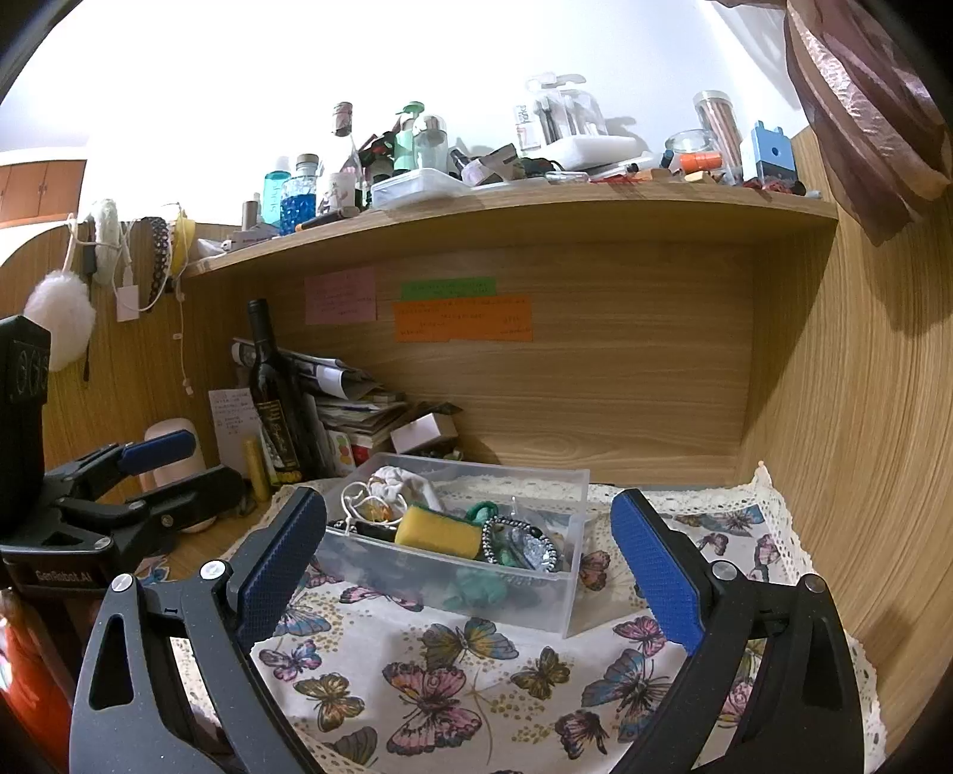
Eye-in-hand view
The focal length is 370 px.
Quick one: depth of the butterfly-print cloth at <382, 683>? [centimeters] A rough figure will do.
21 cm
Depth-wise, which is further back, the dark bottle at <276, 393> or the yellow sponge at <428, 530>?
the dark bottle
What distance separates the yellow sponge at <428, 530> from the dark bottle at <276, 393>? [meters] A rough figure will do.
0.28 m
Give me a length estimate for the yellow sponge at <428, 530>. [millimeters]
66 mm
